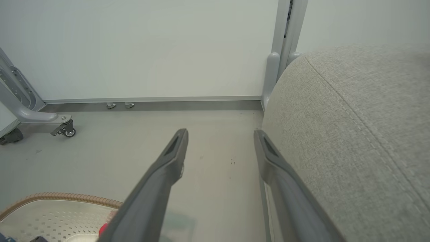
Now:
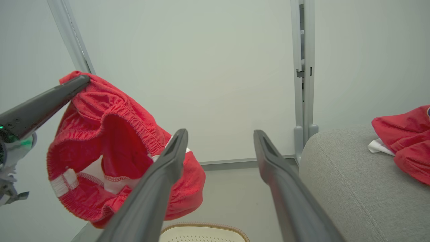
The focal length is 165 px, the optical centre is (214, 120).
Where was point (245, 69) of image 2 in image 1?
out of view
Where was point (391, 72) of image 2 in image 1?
out of view
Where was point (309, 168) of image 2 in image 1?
[284, 111]
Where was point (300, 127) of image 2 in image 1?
[277, 54]
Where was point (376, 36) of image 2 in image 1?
out of view
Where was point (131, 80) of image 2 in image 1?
out of view
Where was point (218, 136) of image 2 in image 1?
[156, 60]
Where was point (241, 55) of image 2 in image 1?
out of view
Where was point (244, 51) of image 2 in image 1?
out of view
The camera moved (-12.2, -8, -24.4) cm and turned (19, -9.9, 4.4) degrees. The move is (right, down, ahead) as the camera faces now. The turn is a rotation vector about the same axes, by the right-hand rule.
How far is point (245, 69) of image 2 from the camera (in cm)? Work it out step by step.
Match in image 1: out of view, so can't triangulate
Depth ≈ 70.4 cm
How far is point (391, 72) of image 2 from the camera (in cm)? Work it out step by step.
Match in image 1: out of view, so can't triangulate
Depth ≈ 60.7 cm
